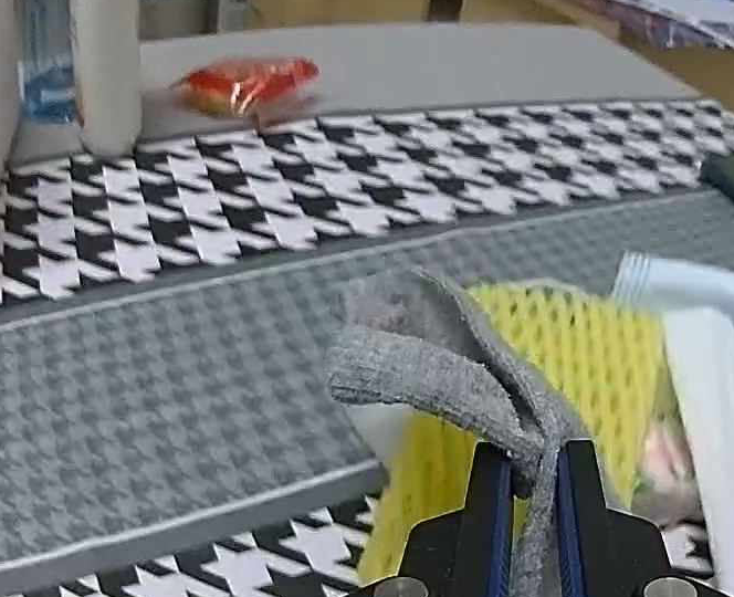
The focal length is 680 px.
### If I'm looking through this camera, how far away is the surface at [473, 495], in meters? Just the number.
0.107

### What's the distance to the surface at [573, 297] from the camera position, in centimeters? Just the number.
21.7

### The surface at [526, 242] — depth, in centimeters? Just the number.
31.4

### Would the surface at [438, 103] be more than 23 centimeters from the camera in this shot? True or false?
true

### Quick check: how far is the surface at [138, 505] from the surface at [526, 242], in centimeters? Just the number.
20.9

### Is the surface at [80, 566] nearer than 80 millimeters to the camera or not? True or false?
false

